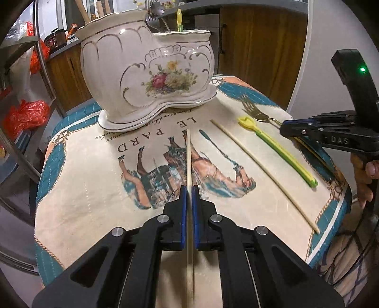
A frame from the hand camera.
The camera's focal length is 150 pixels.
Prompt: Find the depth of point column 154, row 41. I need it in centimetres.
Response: Point column 154, row 41 sits about 12.0 centimetres away.

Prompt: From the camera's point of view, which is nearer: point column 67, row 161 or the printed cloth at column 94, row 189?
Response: I'd say the printed cloth at column 94, row 189.

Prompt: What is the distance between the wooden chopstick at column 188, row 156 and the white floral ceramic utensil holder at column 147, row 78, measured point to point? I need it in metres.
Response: Roughly 0.096 metres in a straight line.

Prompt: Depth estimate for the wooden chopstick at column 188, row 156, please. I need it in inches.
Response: 6.2 inches from the camera.

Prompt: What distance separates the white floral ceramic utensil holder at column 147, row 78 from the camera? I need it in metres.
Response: Roughly 0.136 metres.

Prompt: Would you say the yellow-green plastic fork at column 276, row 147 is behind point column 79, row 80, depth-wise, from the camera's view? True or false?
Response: false

